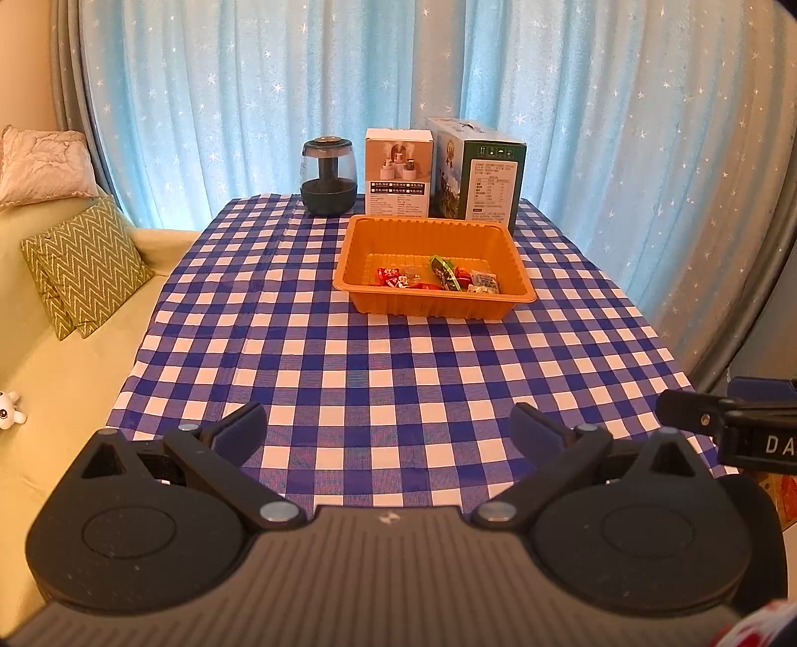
> Estimate where the dark humidifier jar is relative to the camera in 3D, returning x, y, z in m with axes x right, y forward, z up.
(-0.127, 0.724, 0.328)
